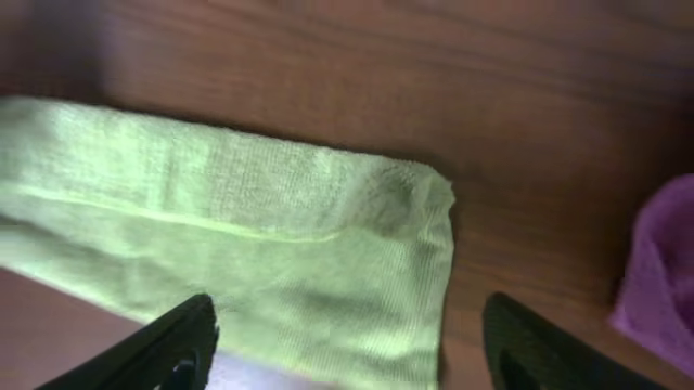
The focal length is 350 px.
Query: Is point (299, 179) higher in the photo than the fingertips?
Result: yes
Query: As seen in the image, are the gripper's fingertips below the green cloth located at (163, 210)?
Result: yes
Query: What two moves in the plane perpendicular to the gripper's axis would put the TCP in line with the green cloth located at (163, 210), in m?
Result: left: 0.106 m, down: 0.023 m
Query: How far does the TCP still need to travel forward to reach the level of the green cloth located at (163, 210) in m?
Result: about 0.109 m
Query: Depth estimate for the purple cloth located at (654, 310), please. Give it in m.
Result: about 0.149 m
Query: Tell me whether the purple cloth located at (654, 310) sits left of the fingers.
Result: no
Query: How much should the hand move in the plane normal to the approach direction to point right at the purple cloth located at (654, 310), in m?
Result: right: 0.133 m, down: 0.036 m
